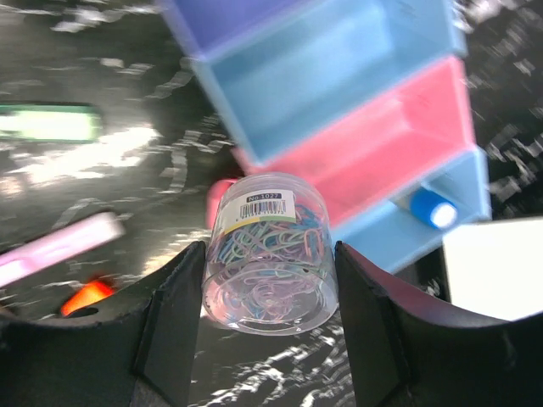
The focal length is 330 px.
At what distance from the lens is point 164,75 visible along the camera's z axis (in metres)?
0.25

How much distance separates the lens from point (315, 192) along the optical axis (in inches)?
6.01

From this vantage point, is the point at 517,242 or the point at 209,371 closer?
the point at 517,242

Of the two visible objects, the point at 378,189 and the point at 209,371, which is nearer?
the point at 378,189

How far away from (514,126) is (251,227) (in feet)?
1.25

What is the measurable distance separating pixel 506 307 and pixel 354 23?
352 mm

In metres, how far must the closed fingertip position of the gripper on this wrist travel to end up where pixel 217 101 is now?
0.17

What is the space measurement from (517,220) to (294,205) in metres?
0.29

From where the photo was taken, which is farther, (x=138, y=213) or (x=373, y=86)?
(x=138, y=213)

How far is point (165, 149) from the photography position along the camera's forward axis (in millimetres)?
274

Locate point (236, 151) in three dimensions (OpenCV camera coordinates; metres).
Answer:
(-0.034, -0.049, 0.291)

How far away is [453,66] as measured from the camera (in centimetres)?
23.9

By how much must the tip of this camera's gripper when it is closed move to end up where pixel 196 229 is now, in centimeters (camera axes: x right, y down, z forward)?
(-7.1, 0.1, 15.8)

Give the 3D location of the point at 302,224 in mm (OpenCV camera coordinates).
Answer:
(11, 7, 128)

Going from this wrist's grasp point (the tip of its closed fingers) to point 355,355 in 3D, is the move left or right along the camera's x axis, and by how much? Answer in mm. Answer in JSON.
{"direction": "right", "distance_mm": 28}

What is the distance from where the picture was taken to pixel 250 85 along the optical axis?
269mm

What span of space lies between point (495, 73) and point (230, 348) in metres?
0.40

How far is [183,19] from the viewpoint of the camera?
0.790 feet

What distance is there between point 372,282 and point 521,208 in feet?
1.41

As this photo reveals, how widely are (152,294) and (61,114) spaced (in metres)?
0.21

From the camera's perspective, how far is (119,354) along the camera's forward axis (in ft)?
0.20

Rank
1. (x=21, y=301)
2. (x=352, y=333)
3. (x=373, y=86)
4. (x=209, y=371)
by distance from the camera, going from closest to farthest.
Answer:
(x=352, y=333) → (x=373, y=86) → (x=21, y=301) → (x=209, y=371)

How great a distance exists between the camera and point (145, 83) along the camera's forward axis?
25.2 cm

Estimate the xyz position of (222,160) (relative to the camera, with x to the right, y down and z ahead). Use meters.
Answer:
(-0.046, -0.041, 0.291)

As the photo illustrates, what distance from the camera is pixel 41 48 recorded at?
22.7 centimetres

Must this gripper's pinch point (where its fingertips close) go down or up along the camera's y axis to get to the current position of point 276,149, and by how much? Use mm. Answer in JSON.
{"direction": "up", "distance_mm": 61}

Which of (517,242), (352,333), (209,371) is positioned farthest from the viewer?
(209,371)
